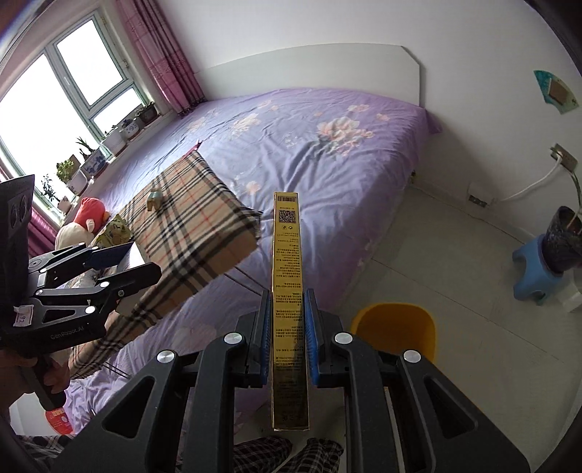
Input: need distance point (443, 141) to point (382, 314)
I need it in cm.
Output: Best guess: 83.7 cm.
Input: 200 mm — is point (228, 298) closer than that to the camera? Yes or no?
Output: No
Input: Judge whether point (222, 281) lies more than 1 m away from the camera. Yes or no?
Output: No
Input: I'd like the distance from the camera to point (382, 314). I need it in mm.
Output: Maybe 543 mm.
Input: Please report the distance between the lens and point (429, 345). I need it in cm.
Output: Around 43.5 cm.
